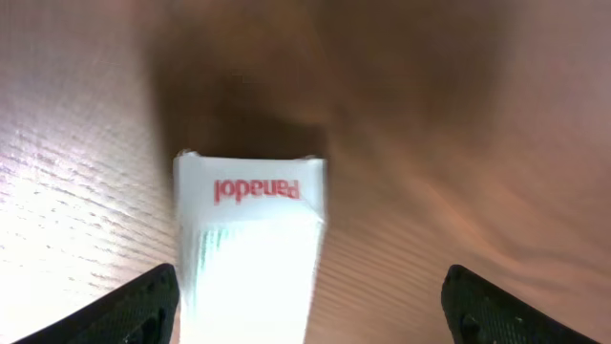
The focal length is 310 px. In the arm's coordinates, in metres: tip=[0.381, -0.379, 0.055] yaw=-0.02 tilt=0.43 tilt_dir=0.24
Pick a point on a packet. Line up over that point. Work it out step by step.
Packet: at (251, 201)
Where the gripper would land: (278, 240)
Offset right in the image ≈ -0.008 m
Offset up in the image ≈ 0.016 m
Image right, in the arm's axes = (cos(yaw), sin(yaw)) = (cos(-0.02), sin(-0.02)) = (1.000, -0.020)
Image up, in the arm's axes = (-sin(yaw), cos(yaw)) = (0.020, 1.000)
Move = offset right × image right + offset up × image up = -0.008 × (1.000, -0.020) + 0.016 × (0.020, 1.000) = (-0.008, 0.016) m
New position = tip + move = (0.381, -0.379) + (-0.008, 0.016) = (0.373, -0.363) m
Length of the move = √((-0.008)² + 0.016²) = 0.018 m
Already lined up (within 0.02 m)? 0.018 < 0.02, so yes
